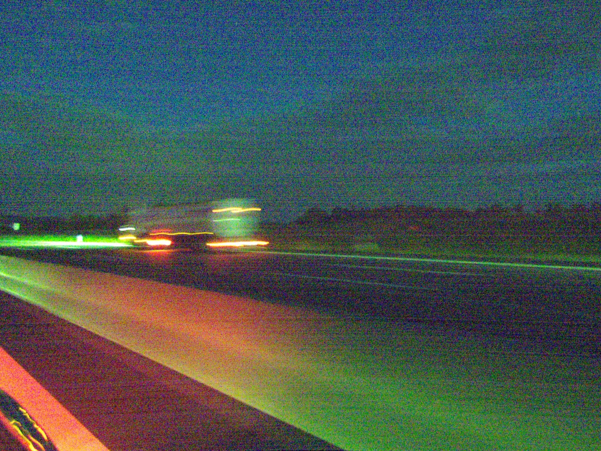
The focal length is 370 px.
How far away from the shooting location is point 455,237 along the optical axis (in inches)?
1005

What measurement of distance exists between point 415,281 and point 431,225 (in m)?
19.8

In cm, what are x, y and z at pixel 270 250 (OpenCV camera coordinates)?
(-186, 146, 2313)

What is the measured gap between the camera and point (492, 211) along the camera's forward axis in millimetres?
29191

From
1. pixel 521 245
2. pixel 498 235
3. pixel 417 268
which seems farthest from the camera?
pixel 498 235

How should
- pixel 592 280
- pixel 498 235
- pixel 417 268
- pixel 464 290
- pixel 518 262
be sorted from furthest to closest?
pixel 498 235, pixel 518 262, pixel 417 268, pixel 592 280, pixel 464 290

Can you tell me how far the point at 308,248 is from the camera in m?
26.4

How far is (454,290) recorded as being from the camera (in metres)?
8.98

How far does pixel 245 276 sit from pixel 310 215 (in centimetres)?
2705

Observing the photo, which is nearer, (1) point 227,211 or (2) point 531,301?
(2) point 531,301

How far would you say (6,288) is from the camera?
914 cm

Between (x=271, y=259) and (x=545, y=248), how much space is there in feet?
50.2

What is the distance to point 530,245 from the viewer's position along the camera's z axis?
70.3ft

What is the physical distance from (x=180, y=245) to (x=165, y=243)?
226cm

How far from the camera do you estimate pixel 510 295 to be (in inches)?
321

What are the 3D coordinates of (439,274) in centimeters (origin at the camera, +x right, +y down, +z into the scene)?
(455, 156, 1215)

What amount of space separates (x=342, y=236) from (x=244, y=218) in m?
11.7

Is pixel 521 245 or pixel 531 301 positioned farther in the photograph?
pixel 521 245

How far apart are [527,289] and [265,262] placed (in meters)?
11.0

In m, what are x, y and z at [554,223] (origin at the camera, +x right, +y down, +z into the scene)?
(16.01, -0.10, 23.16)

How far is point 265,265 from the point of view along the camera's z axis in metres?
16.3

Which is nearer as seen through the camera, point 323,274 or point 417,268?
point 323,274

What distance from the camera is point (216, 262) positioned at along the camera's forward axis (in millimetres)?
17980
